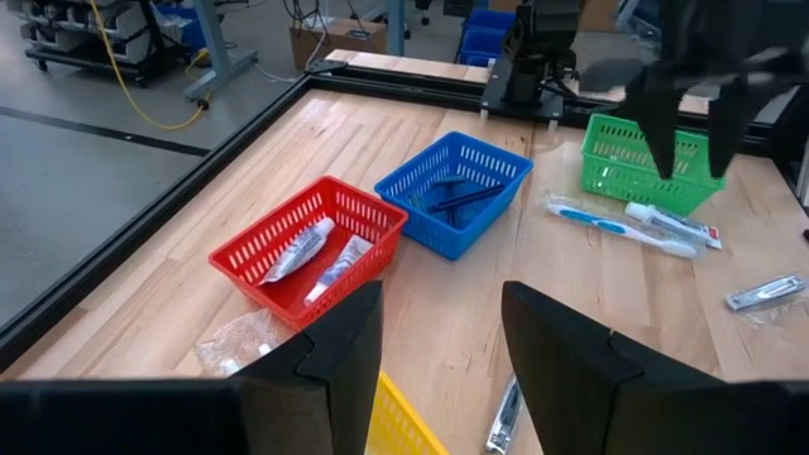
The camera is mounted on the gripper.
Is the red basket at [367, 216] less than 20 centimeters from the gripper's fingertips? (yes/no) No.
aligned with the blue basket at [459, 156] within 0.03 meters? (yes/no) No.
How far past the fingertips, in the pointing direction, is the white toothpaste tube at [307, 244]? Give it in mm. 278 millimeters in the pointing direction.
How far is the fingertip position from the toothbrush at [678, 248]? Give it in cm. The toothbrush at [678, 248] is 42.3 centimeters away.
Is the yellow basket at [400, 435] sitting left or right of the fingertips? Left for the yellow basket at [400, 435].
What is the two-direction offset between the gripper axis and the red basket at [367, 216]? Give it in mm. The in-plane displacement from the gripper axis to the red basket at [367, 216] amounts to 53 millimeters left and 74 millimeters down.
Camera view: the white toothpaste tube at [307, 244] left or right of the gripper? That's left.
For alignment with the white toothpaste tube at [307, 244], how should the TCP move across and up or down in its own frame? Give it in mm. Move the gripper 110 millimeters left and 95 millimeters down.
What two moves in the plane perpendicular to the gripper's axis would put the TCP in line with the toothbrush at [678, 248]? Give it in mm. To center the toothbrush at [678, 248] on the tool axis, the gripper moves 275 millimeters right and 109 millimeters down.
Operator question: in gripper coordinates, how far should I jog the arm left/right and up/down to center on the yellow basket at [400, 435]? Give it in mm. Aligning the claw with the yellow basket at [400, 435] in gripper coordinates takes 16 millimeters left and 158 millimeters down.
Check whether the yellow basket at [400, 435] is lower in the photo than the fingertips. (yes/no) Yes.
